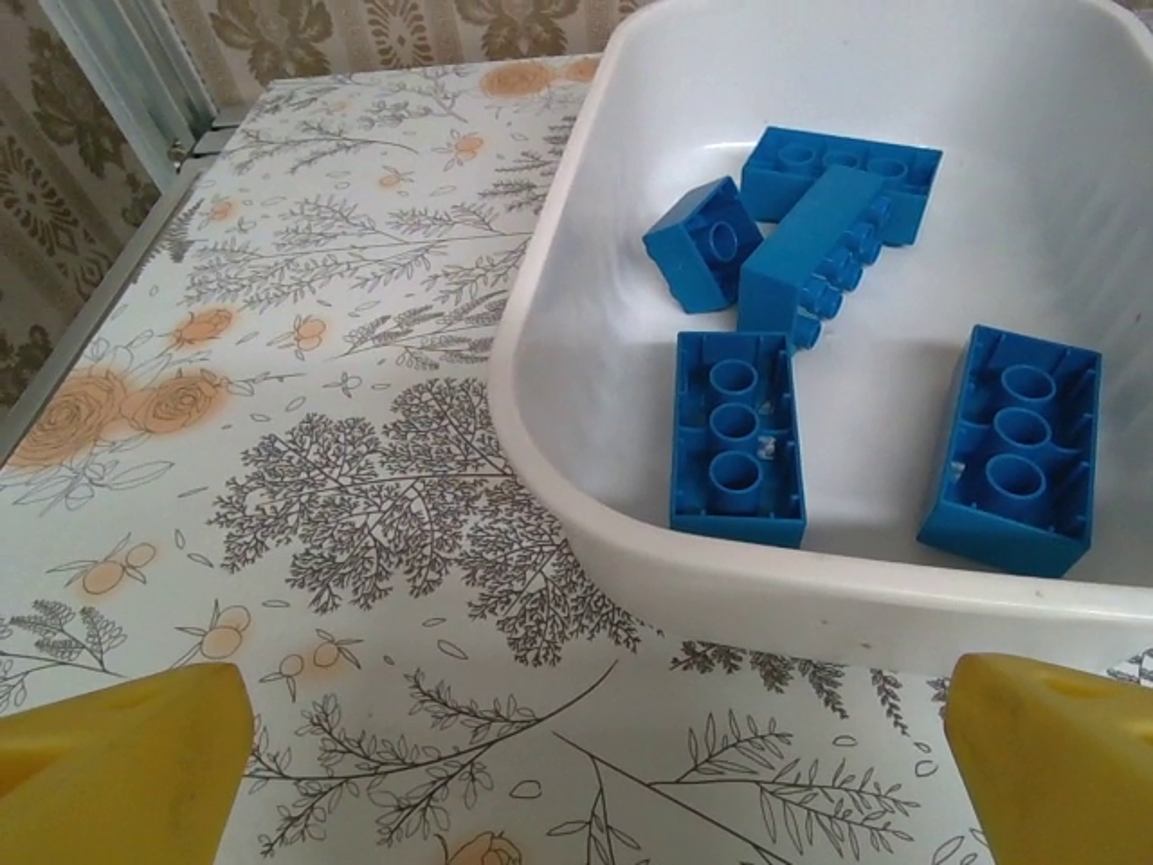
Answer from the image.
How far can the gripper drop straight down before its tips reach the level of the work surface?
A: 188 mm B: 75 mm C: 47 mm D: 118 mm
B
